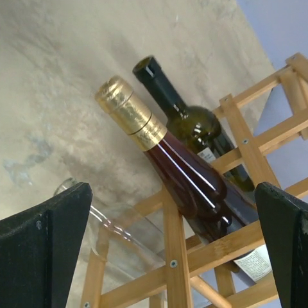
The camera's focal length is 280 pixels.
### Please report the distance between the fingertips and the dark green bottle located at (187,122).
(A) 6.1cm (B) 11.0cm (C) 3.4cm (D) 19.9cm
D

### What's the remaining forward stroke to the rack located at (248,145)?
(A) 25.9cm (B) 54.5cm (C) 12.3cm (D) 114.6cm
C

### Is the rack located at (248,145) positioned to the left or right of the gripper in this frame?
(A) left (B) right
B

